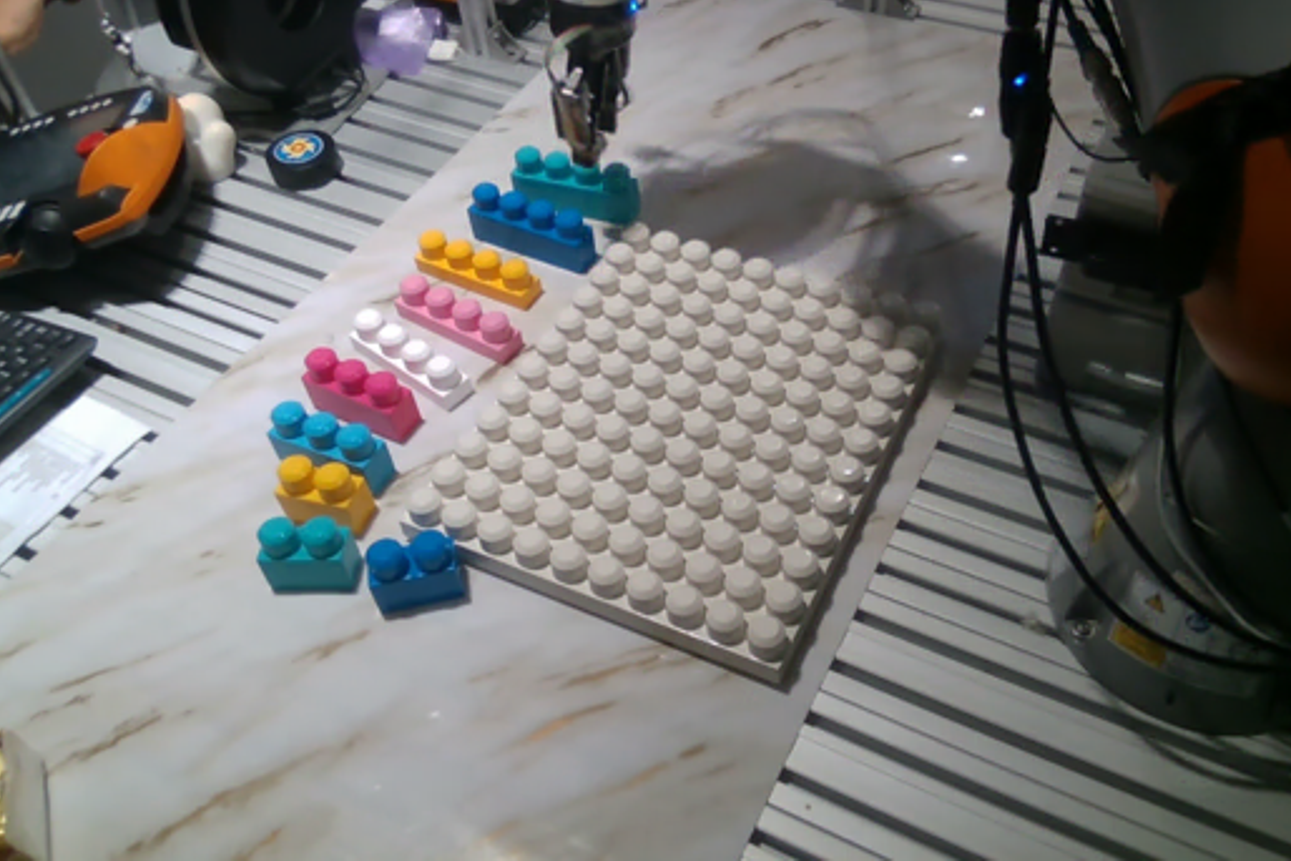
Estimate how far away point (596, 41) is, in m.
0.964
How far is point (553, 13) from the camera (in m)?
0.964
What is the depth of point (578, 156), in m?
1.059
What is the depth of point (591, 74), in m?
0.991
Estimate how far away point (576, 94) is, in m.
0.972
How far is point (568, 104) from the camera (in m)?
0.980
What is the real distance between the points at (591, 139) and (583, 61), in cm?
8.4
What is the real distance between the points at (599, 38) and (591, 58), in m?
0.024
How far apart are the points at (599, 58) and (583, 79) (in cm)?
2.6
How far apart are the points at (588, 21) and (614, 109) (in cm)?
14.5
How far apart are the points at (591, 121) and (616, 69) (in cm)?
5.6
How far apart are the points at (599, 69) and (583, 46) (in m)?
0.037
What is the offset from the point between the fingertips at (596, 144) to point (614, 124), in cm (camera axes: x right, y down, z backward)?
1.6, -2.2, -1.1
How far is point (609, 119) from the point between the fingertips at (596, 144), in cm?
3.0
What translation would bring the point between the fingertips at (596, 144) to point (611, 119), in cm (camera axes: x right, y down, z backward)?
1.4, -2.6, -0.8
